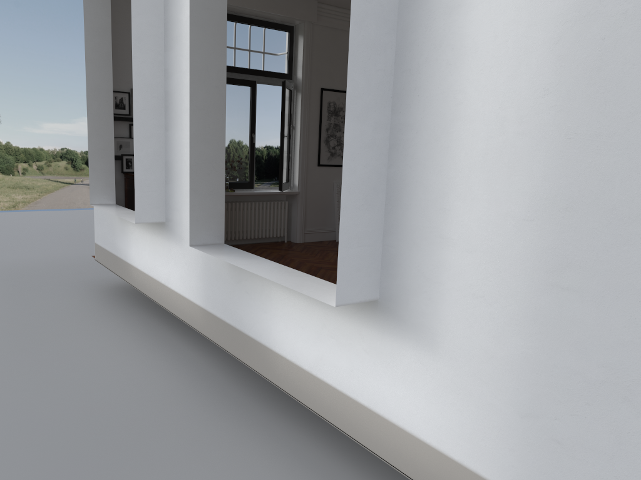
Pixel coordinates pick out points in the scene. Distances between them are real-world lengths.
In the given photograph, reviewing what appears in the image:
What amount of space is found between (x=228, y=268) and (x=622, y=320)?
3.06 meters

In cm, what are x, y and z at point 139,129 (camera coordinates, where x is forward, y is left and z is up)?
(517, 168, 115)

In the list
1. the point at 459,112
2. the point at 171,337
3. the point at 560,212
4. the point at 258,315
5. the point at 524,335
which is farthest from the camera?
the point at 171,337

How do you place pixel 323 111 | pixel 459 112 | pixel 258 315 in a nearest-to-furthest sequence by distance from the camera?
pixel 459 112
pixel 258 315
pixel 323 111

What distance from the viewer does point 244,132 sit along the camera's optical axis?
9.04m

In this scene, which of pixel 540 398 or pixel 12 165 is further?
pixel 12 165

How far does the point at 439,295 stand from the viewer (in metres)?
2.66

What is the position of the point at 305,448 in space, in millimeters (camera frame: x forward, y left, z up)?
(3894, 103, -1380)

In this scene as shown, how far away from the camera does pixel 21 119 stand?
9.81 m

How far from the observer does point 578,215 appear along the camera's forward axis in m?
2.08

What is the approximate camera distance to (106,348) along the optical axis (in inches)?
219

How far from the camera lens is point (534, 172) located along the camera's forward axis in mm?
2210

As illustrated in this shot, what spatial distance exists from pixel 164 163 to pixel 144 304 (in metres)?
2.43

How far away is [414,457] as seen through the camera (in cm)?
289

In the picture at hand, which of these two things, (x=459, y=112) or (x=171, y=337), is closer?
(x=459, y=112)

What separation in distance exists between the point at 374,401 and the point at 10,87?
370 inches

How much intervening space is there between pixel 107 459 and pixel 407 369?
2142 mm

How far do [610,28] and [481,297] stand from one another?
1155 millimetres

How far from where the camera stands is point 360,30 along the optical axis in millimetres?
2632

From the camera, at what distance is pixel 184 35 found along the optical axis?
479 cm

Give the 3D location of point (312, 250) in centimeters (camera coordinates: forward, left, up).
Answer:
(905, 13, 2)

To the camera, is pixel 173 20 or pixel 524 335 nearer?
pixel 524 335

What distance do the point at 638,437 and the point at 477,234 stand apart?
3.24 feet
